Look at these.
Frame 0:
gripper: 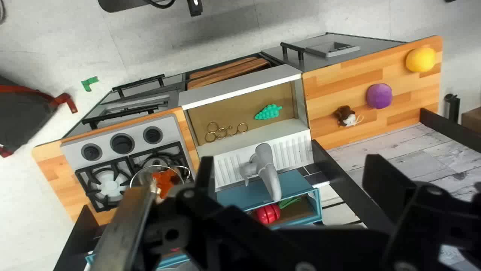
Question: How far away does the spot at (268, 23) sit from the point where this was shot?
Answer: 1.234 m.

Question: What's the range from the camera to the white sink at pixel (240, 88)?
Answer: 0.779 m.

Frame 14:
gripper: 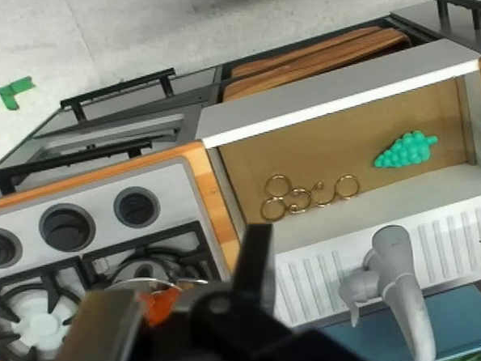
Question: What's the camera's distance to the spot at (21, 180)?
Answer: 0.836 m.

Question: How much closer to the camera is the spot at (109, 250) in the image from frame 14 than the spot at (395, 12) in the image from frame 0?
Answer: 0.586 m.

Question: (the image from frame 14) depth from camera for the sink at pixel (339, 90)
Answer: 0.736 m.

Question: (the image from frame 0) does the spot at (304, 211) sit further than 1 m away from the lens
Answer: No.

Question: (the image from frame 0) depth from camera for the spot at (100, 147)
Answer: 0.694 m.

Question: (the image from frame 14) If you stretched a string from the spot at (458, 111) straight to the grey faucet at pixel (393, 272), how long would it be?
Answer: 0.263 m.

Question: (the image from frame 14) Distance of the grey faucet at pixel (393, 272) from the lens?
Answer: 0.590 m.

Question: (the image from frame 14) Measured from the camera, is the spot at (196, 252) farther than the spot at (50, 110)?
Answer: No.

